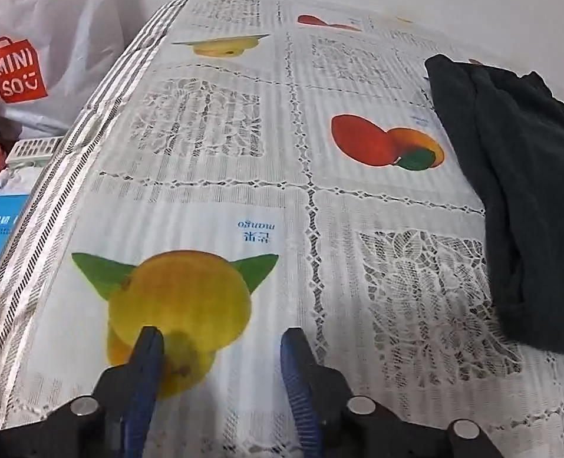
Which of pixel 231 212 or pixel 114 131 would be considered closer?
pixel 231 212

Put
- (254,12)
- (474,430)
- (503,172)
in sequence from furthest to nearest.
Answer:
(254,12)
(503,172)
(474,430)

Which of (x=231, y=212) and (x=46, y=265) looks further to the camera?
(x=231, y=212)

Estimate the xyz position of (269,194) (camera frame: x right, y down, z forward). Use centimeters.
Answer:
(-0.6, -1.7, 17.2)

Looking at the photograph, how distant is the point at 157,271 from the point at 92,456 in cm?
8.4

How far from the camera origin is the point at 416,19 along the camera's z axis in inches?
17.68

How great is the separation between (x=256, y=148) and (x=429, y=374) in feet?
0.46

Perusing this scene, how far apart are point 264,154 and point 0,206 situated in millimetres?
272

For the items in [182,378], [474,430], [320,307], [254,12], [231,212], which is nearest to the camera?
[474,430]

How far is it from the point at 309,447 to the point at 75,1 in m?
0.48

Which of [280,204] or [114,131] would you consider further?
[114,131]

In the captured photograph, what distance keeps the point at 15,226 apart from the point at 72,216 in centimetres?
3.2

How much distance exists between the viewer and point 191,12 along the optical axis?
342 mm

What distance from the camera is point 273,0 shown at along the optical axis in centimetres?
40.9

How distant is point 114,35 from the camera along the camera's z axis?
399mm

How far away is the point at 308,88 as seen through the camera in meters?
0.25

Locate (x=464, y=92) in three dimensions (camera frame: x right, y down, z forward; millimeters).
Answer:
(145, -104, 240)

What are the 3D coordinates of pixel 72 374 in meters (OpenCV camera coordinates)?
(-0.070, 0.050, 0.101)

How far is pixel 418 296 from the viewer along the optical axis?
0.484 ft

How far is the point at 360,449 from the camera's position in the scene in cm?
6.7

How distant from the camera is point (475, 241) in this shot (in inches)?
6.93

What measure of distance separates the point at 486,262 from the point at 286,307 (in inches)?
4.42

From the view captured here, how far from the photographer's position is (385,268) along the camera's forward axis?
15.5 centimetres
